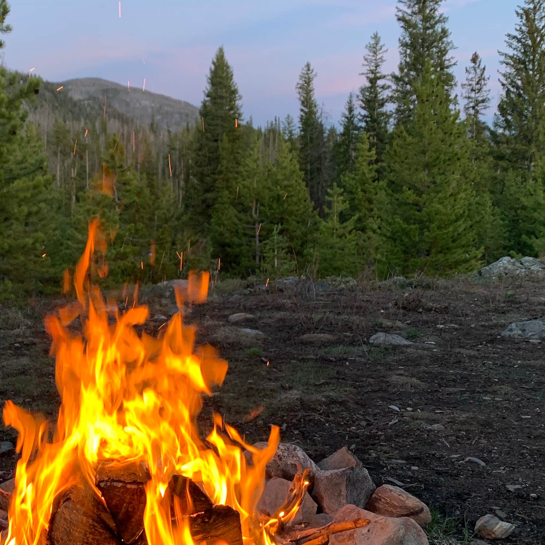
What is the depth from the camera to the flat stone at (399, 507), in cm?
370.1
